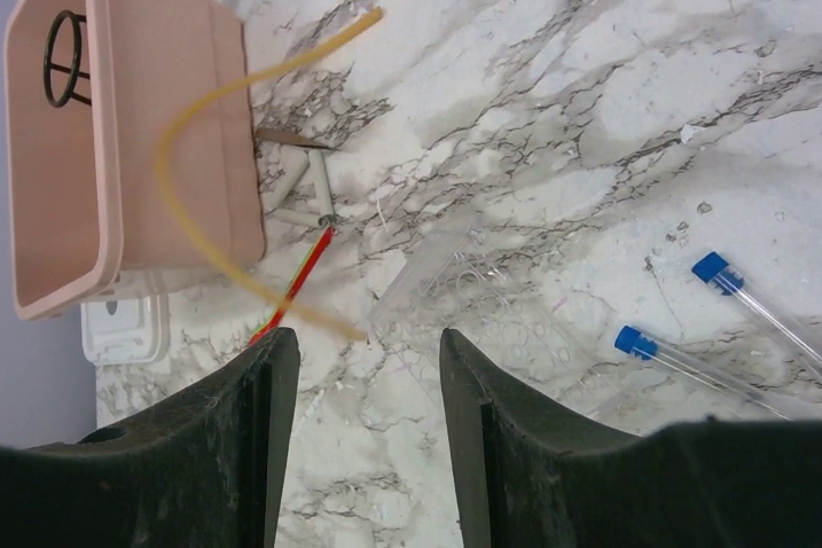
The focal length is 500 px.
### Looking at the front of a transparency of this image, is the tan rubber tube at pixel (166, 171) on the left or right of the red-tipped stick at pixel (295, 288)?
Left

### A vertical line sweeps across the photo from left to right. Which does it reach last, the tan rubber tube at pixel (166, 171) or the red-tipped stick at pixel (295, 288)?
The red-tipped stick

